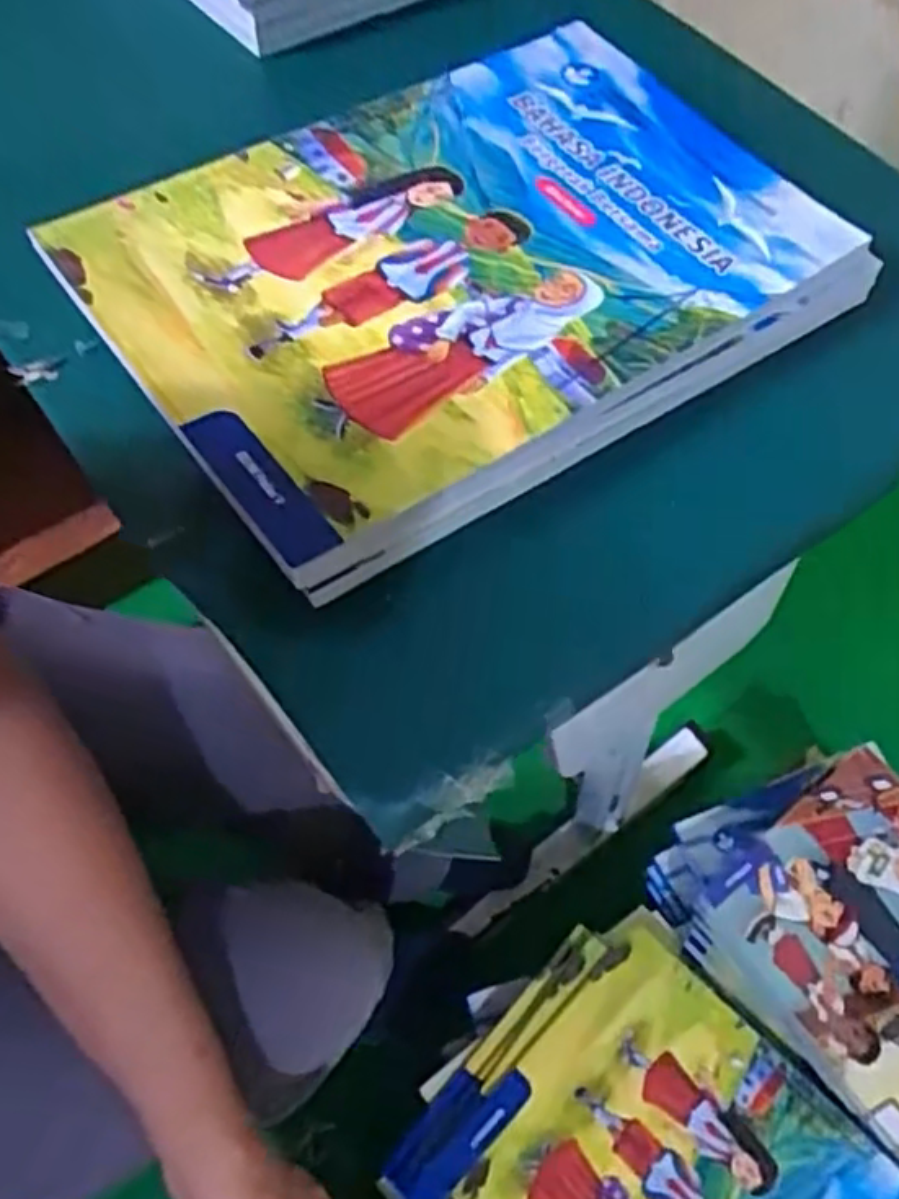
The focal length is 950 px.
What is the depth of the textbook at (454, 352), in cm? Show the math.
Opposite edges: (30, 233), (879, 271)
Actual span ≈ 37.0 cm
Apparent span = √((879 - 30)² + (271 - 233)²) = 850 px
Distance from the camera = focal length · actual span / apparent span = 950 · 37.0 / 850 = 41.4 cm
